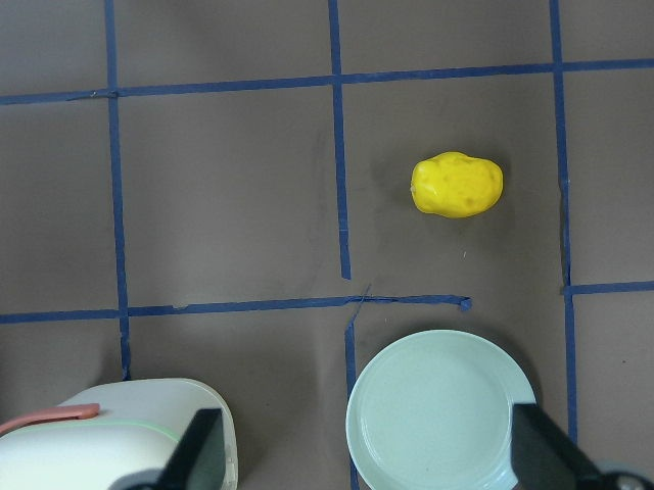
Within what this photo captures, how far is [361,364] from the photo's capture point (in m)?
0.515

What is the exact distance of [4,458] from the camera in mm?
344

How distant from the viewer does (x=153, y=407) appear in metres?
0.404

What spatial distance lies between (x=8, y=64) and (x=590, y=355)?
707 millimetres

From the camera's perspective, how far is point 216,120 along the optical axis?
509mm

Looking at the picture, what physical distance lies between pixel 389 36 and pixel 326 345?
34.1 centimetres

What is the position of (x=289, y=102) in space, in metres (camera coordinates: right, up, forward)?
(-0.047, 0.150, 0.508)

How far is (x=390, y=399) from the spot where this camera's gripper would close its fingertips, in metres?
0.367

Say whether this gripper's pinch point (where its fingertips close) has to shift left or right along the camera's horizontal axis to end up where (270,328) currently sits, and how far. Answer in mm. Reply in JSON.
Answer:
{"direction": "left", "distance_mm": 79}

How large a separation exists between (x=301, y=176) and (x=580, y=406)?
1.292ft

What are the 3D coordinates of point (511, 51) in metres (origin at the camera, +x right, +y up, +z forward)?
(0.190, 0.204, 0.504)

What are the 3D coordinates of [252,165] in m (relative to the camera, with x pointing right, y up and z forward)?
(-0.087, 0.082, 0.510)

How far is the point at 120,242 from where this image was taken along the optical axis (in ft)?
1.687

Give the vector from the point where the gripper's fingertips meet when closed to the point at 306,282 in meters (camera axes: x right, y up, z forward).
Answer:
(-0.040, 0.016, 0.354)

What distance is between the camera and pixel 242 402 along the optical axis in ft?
1.698

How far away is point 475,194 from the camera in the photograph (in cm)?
45.5

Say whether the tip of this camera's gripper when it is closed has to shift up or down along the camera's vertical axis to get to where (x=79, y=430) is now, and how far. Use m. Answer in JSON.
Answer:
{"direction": "down", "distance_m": 0.084}

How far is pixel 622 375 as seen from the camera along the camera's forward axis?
511 millimetres

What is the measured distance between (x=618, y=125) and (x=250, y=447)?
530mm

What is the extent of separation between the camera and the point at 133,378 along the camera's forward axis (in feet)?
1.703

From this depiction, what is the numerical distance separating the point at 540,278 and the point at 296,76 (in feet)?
1.118

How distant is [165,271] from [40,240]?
5.55 inches
